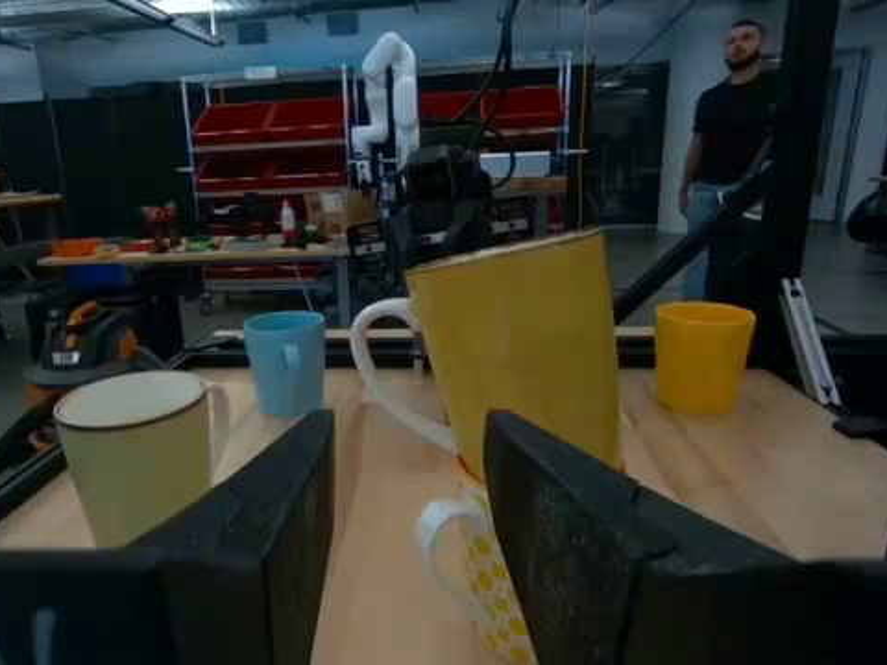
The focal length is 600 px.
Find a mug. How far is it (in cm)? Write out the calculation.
Position in the image: (285, 333)
Endpoints: (284, 313), (284, 416)
Span in pixels = 416 - 313 = 103 px
Physical span ≈ 11.3 cm
Depth = focal length · physical span / span in pixels = 600 · 11.3 / 103 = 65.8 cm
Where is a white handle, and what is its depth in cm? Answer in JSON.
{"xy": [442, 510], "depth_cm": 30.0}
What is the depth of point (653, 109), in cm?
514.1
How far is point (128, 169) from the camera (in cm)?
461.4
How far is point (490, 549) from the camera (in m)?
0.292
